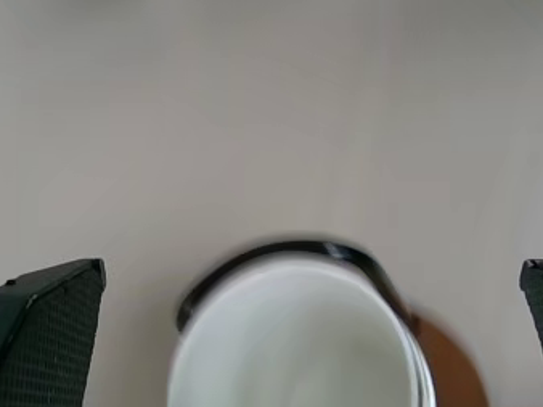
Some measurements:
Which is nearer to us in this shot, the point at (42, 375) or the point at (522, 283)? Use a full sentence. Between the point at (42, 375) and the point at (522, 283), the one more in the foreground is the point at (42, 375).
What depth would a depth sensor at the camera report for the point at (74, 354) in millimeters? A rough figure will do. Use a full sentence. The picture puts the point at (74, 354) at a depth of 89 millimeters.
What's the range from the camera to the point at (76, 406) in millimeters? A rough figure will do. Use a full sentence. Judging by eye, the point at (76, 406) is 89 millimeters from the camera.
